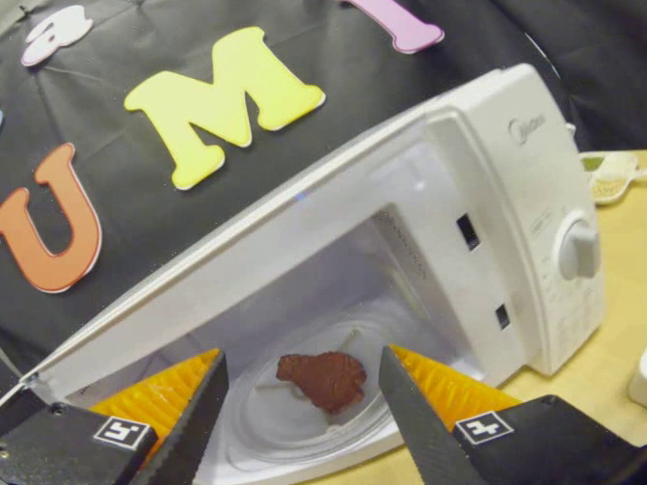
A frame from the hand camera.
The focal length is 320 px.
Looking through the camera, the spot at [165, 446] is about 6.1 cm away.
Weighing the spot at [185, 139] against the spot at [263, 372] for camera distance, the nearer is the spot at [263, 372].
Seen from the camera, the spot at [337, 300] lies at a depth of 42.9 cm.
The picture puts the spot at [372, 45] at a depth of 54.8 cm.
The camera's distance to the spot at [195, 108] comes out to 51.4 cm.
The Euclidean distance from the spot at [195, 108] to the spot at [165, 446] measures 61.9 cm.
